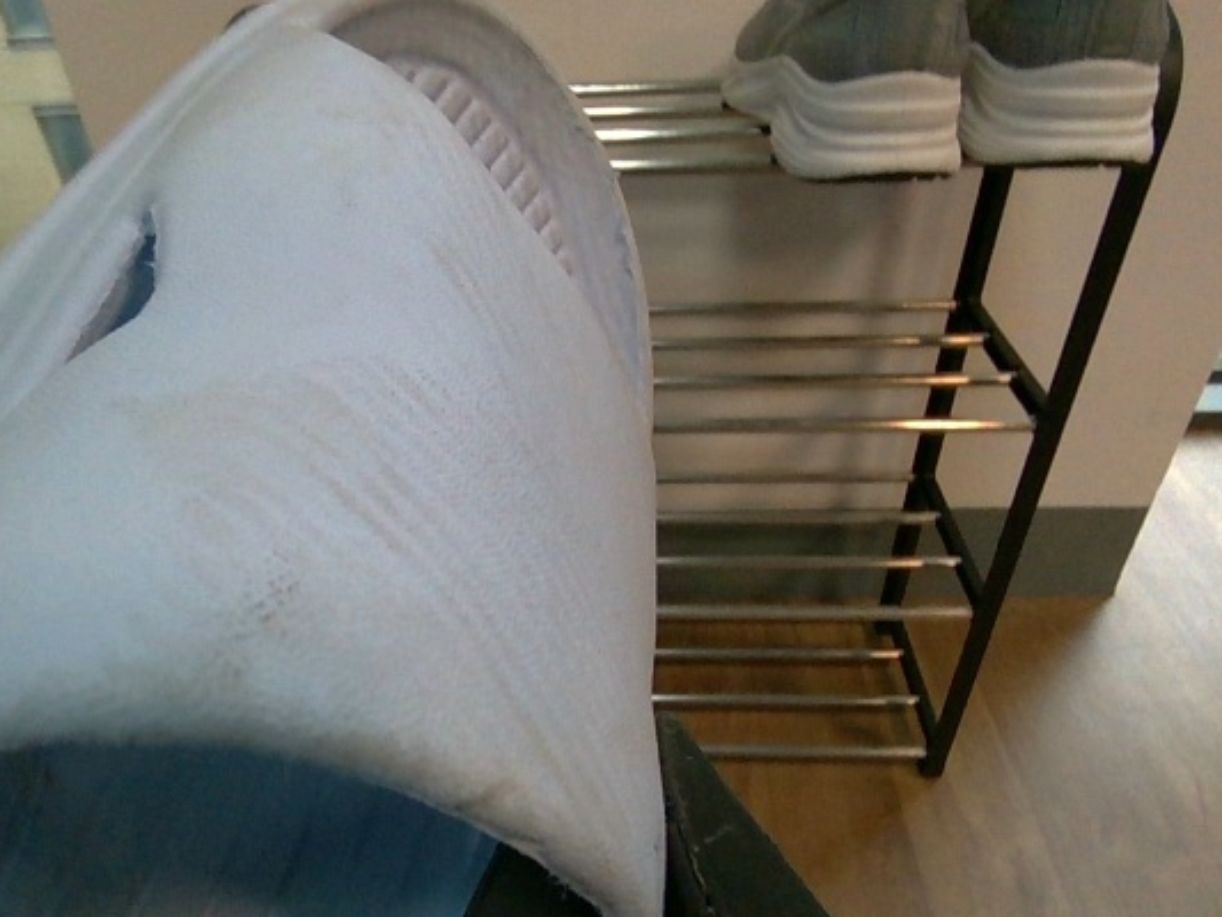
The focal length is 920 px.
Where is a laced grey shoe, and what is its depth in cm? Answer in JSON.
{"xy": [847, 65], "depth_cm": 39.8}
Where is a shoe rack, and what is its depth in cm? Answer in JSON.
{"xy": [769, 622], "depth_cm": 86.2}
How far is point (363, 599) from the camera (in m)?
0.061
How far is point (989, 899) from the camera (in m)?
0.656
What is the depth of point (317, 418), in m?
0.069
